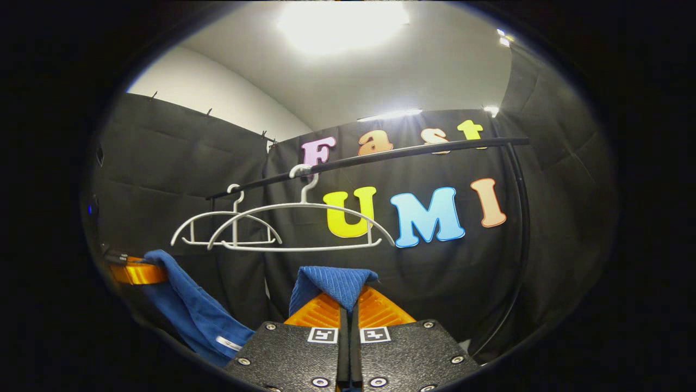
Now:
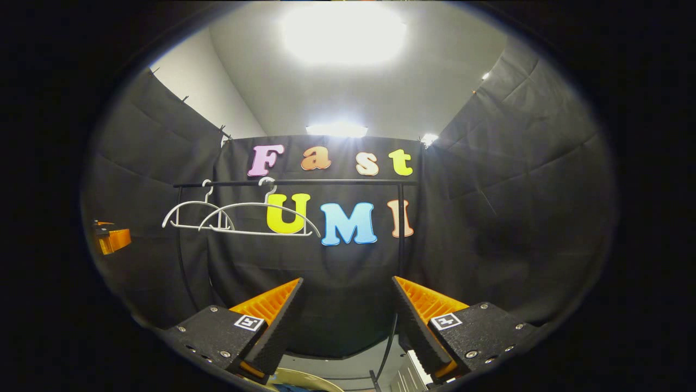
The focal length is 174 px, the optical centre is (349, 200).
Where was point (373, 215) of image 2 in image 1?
[457, 202]
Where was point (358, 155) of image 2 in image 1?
[422, 133]
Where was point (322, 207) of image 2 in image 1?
[392, 199]
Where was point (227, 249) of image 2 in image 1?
[284, 259]
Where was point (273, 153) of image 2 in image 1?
[324, 148]
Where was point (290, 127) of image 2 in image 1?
[338, 120]
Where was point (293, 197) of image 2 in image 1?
[356, 192]
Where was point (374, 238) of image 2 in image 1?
[461, 232]
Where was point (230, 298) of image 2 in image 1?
[289, 312]
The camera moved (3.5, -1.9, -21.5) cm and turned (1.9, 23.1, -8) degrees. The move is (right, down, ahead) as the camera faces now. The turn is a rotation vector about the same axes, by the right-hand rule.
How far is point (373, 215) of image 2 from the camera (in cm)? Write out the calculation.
Same point in image 1: (457, 202)
Lens distortion: too large to triangulate
Estimated depth ~ 112.1 cm
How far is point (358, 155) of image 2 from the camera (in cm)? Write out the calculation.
Same point in image 1: (422, 133)
Lens distortion: too large to triangulate
Estimated depth ~ 132.2 cm
